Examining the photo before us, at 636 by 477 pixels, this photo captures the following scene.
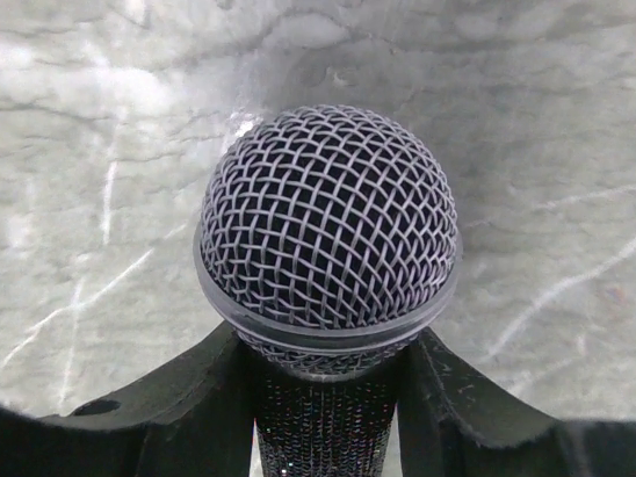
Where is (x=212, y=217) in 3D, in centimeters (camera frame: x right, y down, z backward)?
(-1.7, -0.3, -8.6)

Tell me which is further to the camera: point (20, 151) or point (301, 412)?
point (20, 151)

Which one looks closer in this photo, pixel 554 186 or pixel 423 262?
pixel 423 262

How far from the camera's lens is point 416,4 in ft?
0.39

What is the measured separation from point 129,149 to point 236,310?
0.08 metres

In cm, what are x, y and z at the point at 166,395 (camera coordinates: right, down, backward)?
(-2.4, 2.5, -8.1)

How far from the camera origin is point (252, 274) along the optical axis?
0.08 metres

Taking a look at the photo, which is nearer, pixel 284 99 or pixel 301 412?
pixel 301 412

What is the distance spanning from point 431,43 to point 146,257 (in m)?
0.11

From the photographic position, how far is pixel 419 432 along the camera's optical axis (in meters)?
0.08

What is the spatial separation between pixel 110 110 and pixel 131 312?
0.248 feet

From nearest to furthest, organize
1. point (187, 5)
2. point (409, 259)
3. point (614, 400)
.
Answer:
point (409, 259)
point (187, 5)
point (614, 400)

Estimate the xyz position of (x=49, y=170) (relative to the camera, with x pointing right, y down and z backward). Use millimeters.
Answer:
(-79, -20, -154)

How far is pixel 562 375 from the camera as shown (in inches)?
7.29

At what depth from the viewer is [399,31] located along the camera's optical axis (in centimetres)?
12.3

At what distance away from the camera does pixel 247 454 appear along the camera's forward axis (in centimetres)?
10.2

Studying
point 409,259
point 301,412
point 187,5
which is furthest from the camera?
point 187,5

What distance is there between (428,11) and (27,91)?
108 millimetres

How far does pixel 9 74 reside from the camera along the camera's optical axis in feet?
0.46

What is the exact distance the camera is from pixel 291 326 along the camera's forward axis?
8.2 centimetres

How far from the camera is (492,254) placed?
0.16 m

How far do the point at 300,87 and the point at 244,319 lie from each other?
0.07 m

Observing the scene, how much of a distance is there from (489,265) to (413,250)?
89 mm
